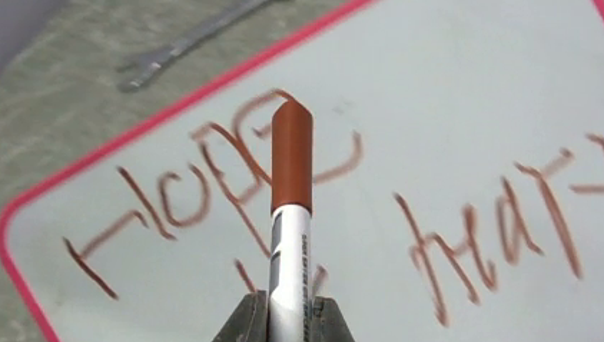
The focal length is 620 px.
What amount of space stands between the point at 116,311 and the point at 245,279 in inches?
2.82

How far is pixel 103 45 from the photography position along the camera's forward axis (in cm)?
67.4

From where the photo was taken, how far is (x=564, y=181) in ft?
1.08

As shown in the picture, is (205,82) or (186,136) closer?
(186,136)

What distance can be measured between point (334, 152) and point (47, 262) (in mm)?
165

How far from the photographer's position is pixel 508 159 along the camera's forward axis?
331 mm

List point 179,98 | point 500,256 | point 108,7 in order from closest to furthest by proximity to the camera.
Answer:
point 500,256 → point 179,98 → point 108,7

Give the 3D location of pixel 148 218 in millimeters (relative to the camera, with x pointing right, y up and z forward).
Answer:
(-82, -26, 334)

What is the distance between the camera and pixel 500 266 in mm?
327

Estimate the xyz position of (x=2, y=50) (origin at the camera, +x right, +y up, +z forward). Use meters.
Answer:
(-0.345, 0.137, 0.736)

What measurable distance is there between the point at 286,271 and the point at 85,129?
51.6cm

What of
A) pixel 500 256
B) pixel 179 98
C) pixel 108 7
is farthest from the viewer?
pixel 108 7

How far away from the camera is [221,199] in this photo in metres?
0.33

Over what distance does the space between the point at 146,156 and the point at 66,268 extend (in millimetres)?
74

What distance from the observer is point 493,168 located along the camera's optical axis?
13.02 inches

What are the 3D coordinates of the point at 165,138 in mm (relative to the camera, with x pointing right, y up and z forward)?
(-73, 17, 336)

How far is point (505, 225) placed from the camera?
32.9 centimetres

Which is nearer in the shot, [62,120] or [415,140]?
[415,140]

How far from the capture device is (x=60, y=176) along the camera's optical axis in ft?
1.10

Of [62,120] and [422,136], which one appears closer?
[422,136]

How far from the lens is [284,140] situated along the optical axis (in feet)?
0.58

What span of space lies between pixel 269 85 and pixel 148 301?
133mm

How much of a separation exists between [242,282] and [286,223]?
18.2 centimetres
